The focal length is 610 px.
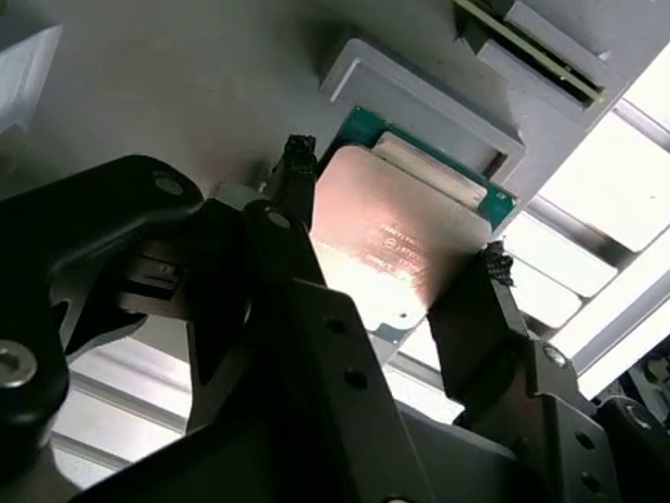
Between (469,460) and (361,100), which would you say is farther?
(361,100)

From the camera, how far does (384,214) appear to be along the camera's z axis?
5.52 inches

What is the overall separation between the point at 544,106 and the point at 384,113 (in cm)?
4.6

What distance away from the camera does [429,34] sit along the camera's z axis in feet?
0.536

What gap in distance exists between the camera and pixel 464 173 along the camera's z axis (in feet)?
0.457

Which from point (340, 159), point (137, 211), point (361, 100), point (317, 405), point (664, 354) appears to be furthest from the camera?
point (664, 354)

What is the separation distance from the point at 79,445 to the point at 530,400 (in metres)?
0.231

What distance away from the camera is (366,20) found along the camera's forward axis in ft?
0.532

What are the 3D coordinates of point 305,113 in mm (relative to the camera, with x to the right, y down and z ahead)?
(-9, -39, 176)

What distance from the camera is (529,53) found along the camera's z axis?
140 millimetres

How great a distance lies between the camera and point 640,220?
7.86 inches

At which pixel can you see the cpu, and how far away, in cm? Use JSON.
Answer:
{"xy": [391, 242], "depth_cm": 14.4}

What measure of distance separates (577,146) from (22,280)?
161 millimetres

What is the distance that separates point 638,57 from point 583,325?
100mm

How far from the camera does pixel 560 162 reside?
18.1 cm

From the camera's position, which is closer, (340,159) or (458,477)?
(458,477)

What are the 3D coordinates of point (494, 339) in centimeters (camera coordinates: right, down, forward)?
(3.4, 1.9, 12.8)

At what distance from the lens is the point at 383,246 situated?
0.475ft
